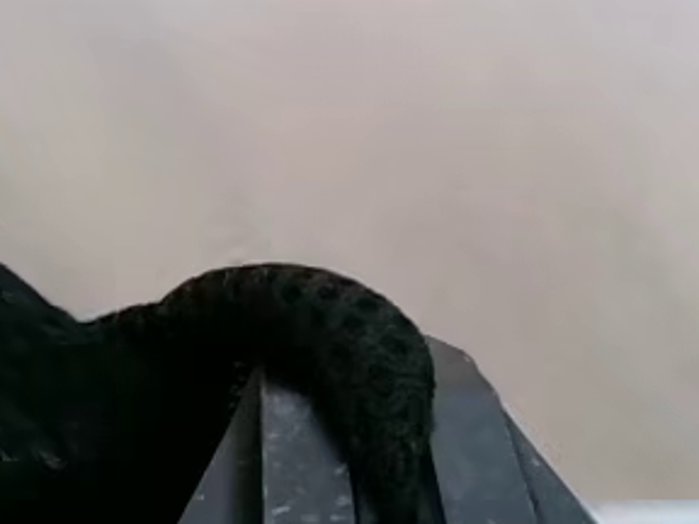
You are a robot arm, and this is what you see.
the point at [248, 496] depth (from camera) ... 64 mm
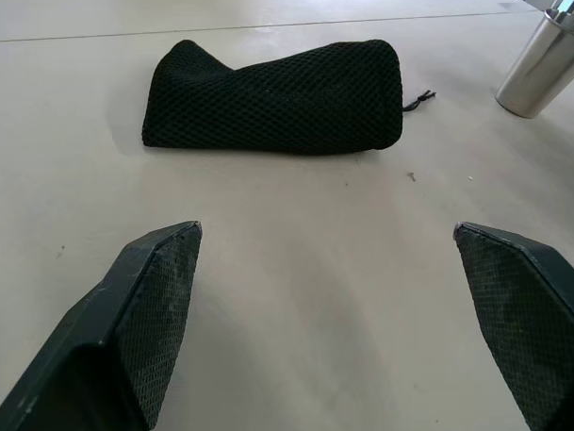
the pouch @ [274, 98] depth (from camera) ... 204 mm
